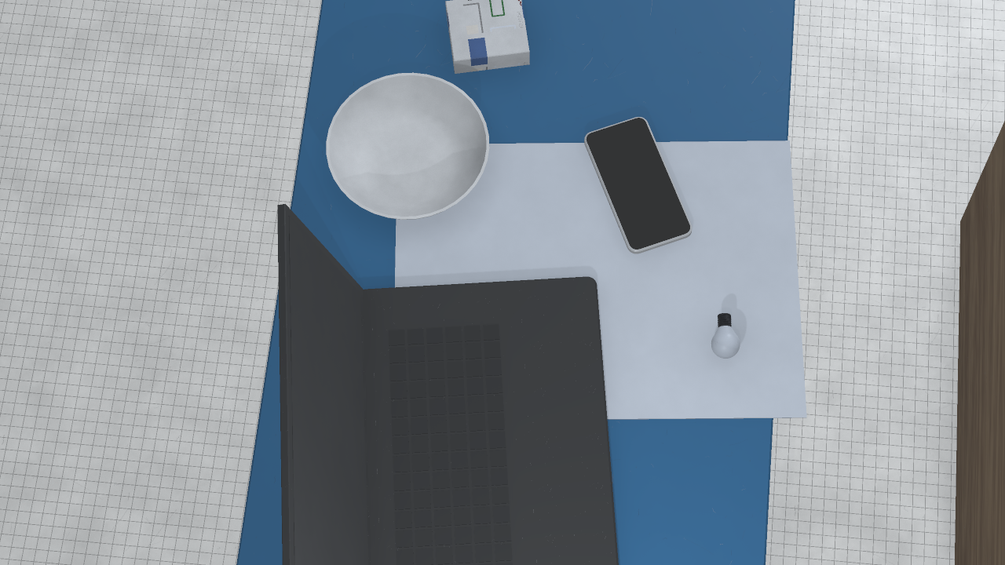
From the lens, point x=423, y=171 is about 2.20 meters away.
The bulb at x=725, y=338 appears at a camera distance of 2.10 meters.
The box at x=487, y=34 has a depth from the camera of 2.23 meters.
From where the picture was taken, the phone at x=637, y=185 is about 2.18 meters away.
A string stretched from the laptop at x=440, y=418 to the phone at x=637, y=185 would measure 0.33 meters.
